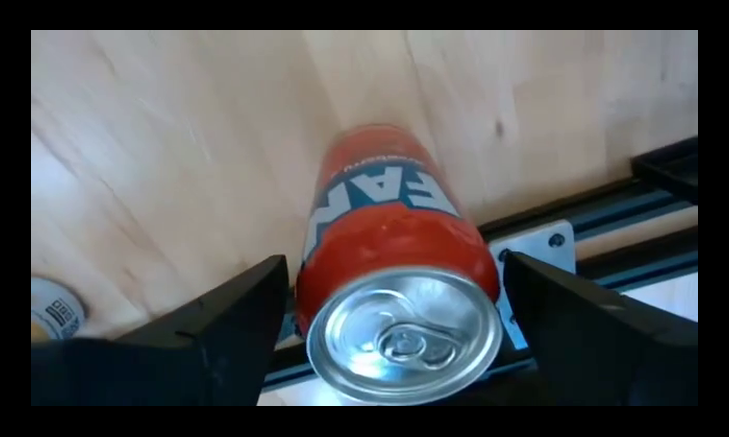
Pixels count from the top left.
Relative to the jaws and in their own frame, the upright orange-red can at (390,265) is 0.1 inches left, 0.7 inches up and 1.0 inches back.
